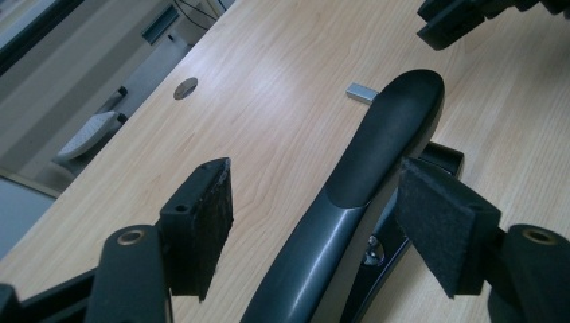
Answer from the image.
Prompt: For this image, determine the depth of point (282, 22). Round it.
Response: 18in

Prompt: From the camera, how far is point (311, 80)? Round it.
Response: 14in

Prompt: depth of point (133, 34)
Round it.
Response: 52in

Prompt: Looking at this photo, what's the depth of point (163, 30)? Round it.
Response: 56in

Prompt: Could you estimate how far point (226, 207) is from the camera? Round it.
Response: 4in

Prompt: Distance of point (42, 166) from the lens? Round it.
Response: 48in

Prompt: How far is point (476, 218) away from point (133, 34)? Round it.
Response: 62in

